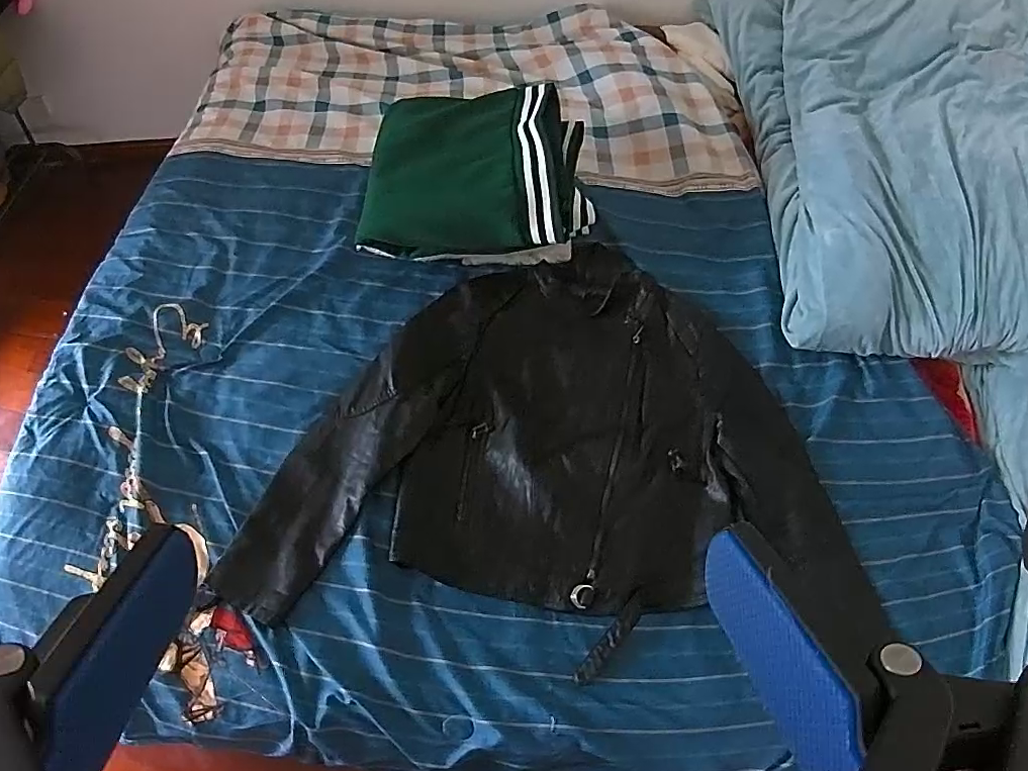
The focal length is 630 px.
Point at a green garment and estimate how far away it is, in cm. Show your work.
Pixel: (469, 180)
Edges: (367, 185), (575, 169)
Apparent size = √((575 − 367)² + (185 − 169)²) = 209 px
Actual size ≈ 30.8 cm
Depth = focal length × actual size / apparent size = 630 × 30.8 / 209 = 92.8 cm
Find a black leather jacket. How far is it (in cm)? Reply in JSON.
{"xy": [575, 426], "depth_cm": 81.9}
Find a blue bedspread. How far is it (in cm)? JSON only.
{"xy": [395, 673], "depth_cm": 65.3}
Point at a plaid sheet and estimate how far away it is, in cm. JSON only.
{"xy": [300, 85], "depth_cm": 119.9}
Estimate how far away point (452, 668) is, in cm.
66.6
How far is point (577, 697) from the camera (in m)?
0.657
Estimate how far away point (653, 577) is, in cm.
72.7
